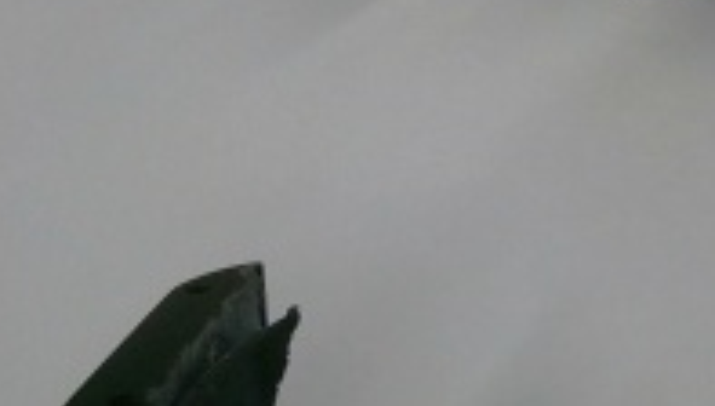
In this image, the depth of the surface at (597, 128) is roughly 10.3 in.
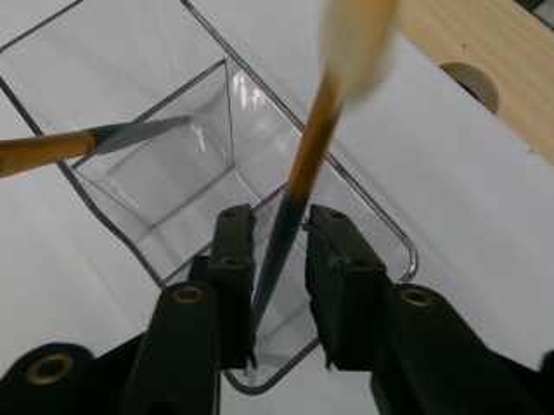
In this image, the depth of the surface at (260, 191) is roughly 8.2 in.
